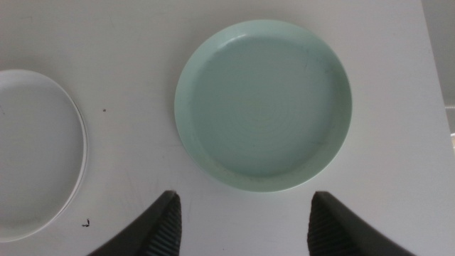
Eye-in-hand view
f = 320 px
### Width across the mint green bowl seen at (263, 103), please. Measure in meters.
~0.186 m.

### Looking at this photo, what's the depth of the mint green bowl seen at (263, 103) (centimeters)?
~35.2 cm.

